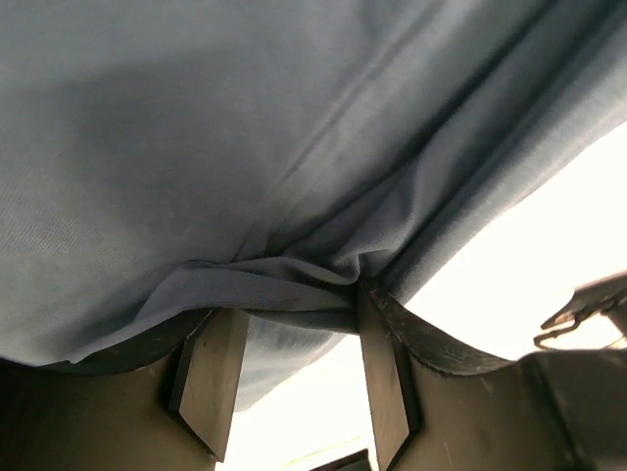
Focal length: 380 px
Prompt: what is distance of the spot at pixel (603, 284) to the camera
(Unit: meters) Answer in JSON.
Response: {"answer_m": 0.375}

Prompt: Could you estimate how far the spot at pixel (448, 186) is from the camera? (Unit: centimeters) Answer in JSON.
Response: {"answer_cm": 13.1}

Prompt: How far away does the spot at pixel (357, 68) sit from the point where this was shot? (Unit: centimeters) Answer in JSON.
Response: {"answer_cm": 10.0}

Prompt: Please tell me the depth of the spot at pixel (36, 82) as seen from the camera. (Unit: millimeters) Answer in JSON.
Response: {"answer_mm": 78}

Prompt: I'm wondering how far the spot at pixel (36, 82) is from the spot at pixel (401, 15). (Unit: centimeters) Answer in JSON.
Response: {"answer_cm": 8.3}

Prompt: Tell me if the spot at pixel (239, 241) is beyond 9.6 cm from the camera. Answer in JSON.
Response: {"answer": true}

